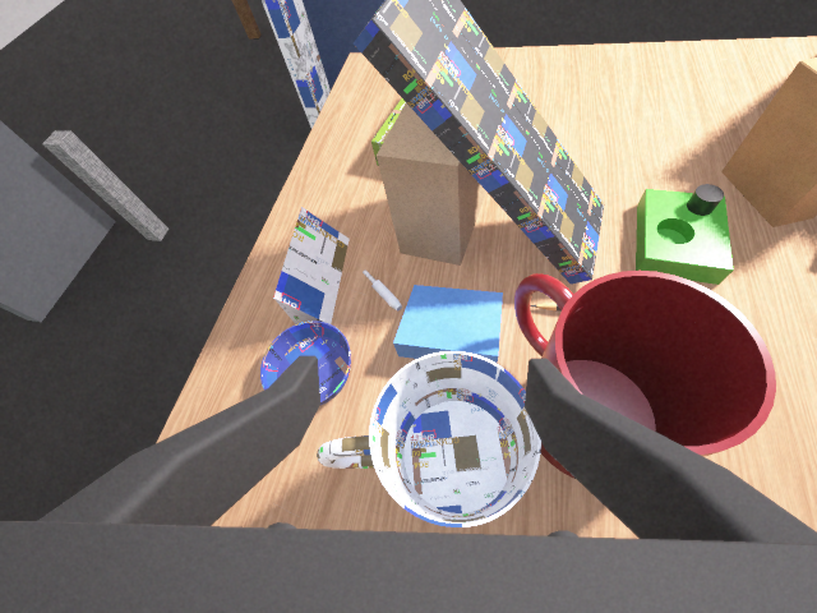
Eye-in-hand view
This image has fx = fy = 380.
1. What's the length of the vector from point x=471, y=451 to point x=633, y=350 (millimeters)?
118 mm.
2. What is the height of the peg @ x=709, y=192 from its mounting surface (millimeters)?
15 mm.
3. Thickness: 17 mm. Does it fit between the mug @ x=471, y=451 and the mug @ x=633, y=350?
No.
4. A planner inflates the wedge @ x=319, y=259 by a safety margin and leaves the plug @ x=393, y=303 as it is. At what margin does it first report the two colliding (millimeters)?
21 mm.
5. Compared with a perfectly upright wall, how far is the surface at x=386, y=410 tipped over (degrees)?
3 deg.
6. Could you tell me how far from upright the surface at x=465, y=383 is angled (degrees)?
6 deg.
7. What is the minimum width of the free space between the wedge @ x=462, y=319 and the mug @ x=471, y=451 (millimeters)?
26 mm.
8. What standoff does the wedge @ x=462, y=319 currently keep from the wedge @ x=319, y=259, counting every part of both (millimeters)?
62 mm.
